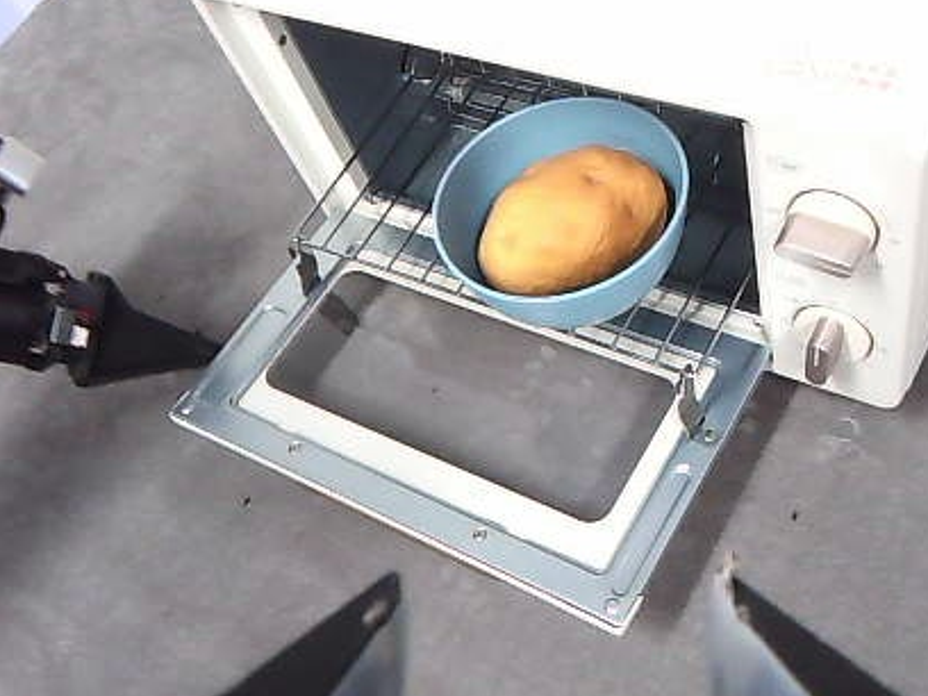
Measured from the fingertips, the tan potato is 338 mm away.
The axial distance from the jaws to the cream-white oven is 298 mm.
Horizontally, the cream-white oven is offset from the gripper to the right.
